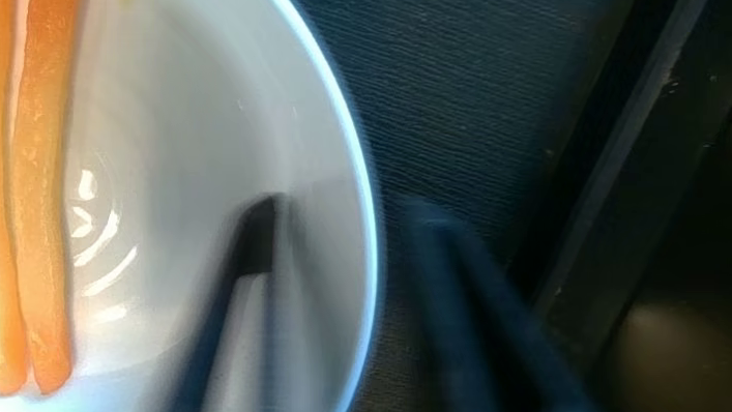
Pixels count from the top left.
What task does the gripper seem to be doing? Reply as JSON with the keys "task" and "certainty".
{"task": "gripping or about to grip the dish by its rim", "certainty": "moderate"}

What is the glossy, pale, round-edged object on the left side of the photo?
A white plate or bowl

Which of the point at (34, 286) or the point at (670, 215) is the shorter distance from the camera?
point at (34, 286)

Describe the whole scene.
A glossy white dish with long orange strips, which look like carrot sticks, fills the left side of the photo. It rests on a dark, finely ridged surface, with dark straight edges to the right. Blurry dark gripper fingers reach in from the bottom, one over the dish and one just outside its rim.

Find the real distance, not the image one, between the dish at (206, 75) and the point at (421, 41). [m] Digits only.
0.04

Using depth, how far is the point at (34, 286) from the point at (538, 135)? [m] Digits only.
0.10

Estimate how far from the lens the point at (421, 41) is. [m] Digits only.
0.13

